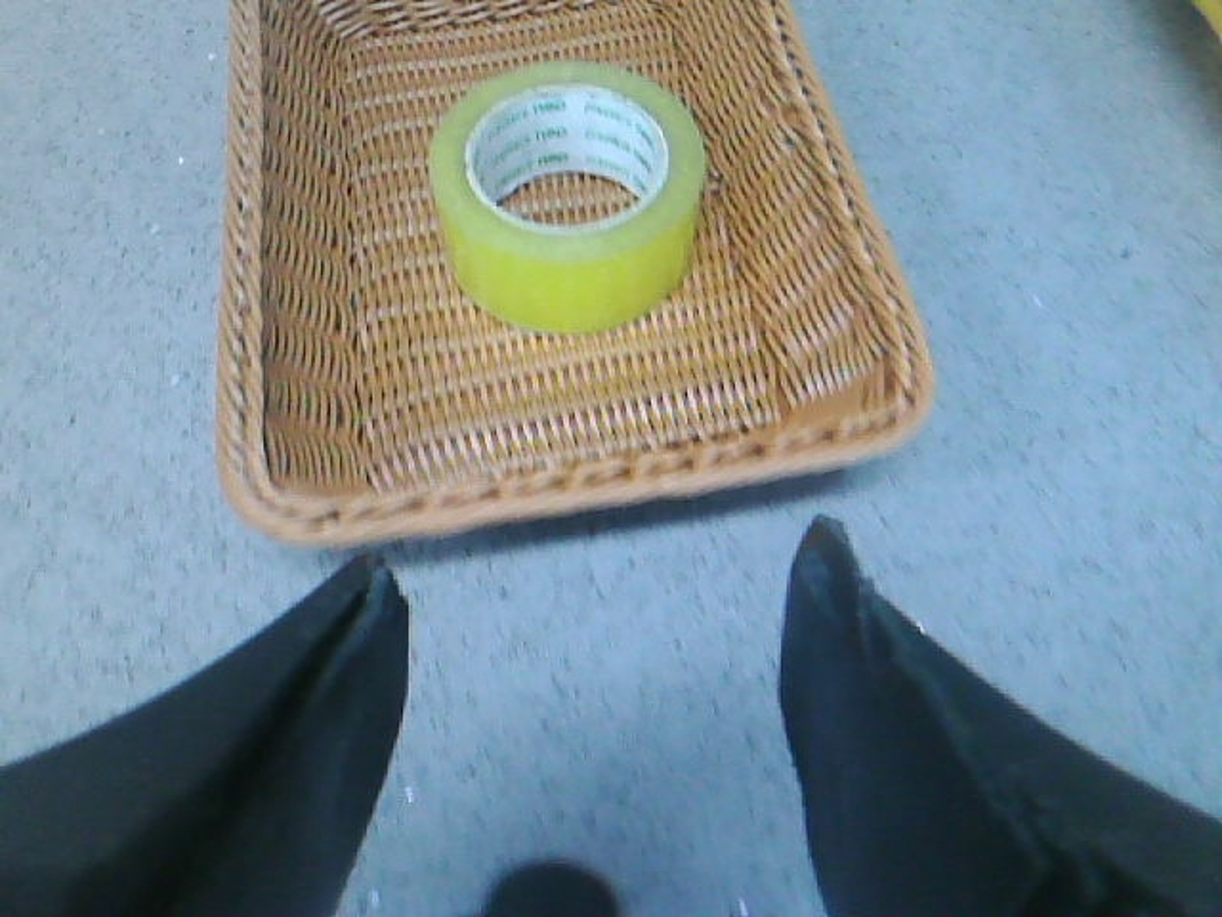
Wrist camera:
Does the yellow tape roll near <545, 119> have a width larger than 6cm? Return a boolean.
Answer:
True
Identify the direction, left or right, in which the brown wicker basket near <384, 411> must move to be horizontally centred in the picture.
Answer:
Right.
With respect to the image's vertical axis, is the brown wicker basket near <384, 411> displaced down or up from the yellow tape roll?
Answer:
Down.
